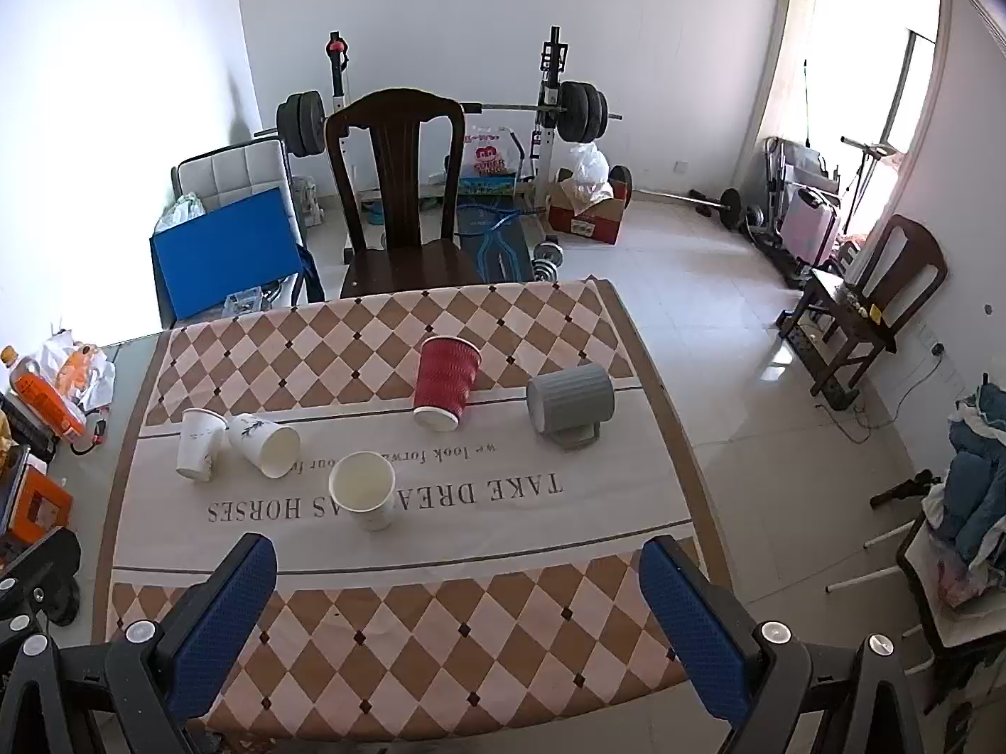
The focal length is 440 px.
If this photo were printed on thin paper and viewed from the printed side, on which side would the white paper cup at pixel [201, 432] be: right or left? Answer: left
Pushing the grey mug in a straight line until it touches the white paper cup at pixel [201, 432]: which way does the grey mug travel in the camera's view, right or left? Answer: left
